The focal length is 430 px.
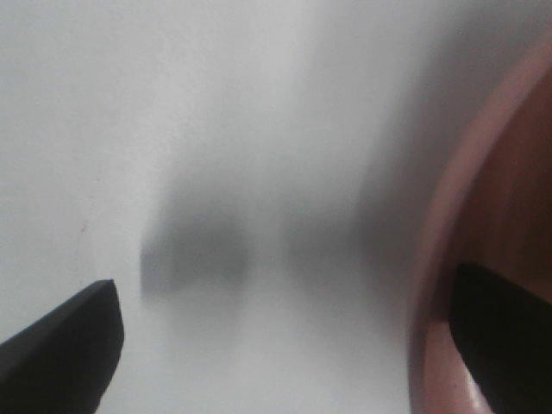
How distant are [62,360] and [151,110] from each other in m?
0.066

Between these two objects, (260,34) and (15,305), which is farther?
(15,305)

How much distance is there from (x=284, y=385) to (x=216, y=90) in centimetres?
9.5

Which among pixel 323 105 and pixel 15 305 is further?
pixel 15 305

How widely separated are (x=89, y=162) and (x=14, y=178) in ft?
0.078

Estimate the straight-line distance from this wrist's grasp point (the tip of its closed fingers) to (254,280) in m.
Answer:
0.014

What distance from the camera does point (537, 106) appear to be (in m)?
0.113

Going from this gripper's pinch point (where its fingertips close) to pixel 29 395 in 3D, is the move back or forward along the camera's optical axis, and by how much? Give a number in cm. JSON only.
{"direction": "back", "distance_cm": 4.1}

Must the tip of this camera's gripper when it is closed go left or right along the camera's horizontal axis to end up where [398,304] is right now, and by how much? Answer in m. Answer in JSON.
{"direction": "right", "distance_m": 0.037}

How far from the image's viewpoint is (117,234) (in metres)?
0.131

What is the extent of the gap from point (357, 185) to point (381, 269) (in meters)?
0.027

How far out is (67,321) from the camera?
0.308 ft

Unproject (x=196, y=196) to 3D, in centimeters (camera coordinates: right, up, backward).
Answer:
(-2.3, -0.1, -12.7)

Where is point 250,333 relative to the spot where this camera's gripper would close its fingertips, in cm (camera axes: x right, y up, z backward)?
(-0.8, -1.3, -1.6)

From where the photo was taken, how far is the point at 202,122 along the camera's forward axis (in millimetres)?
122

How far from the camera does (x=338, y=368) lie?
137 millimetres

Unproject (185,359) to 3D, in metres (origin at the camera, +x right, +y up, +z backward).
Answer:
(-0.029, -0.054, -0.140)

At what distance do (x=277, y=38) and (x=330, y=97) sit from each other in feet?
0.069

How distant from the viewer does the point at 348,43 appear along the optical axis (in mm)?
115

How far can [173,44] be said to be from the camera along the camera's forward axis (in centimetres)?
11.7

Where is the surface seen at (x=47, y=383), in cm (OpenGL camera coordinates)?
(-4.5, -3.8, -8.6)

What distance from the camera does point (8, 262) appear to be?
0.135m

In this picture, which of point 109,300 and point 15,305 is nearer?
point 109,300

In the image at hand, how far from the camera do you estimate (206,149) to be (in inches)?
4.86

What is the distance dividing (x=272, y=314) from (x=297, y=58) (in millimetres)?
77
